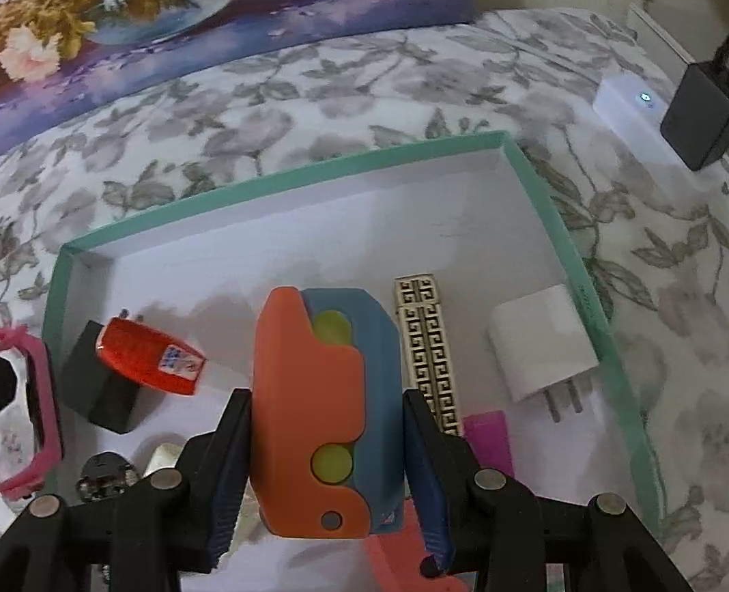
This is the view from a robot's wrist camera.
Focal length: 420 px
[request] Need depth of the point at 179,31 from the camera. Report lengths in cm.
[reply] 30.3 centimetres
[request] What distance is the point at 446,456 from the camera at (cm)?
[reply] 8.8 centimetres
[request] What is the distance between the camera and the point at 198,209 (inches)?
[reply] 9.1 inches
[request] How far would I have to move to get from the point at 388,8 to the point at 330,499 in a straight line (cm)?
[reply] 38.2 centimetres
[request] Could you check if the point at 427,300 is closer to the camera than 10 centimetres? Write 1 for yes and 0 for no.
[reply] 0
